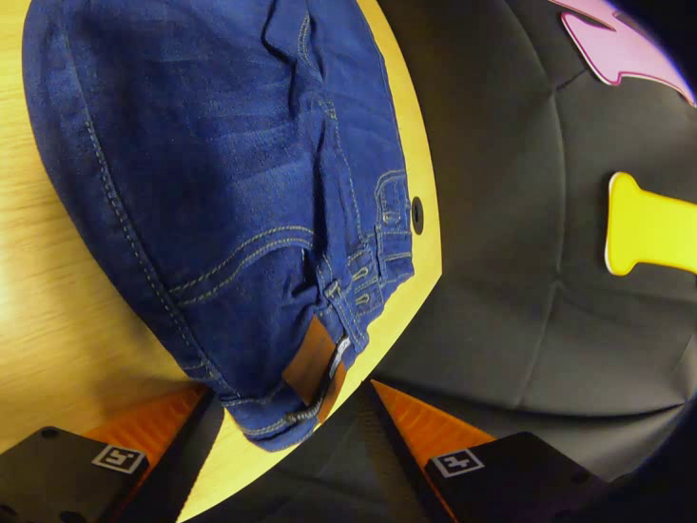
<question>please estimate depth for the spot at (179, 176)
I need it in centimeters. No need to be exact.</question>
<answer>9 centimeters.</answer>
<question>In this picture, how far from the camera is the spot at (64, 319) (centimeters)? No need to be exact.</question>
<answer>6 centimeters.</answer>
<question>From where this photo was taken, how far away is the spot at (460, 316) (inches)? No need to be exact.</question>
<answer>24 inches.</answer>
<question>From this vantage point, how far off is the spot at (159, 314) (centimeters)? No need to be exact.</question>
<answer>9 centimeters.</answer>
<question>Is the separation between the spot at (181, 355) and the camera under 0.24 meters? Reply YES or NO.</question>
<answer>YES.</answer>
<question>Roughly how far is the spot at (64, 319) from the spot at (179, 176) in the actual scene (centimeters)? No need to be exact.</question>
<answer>7 centimeters.</answer>
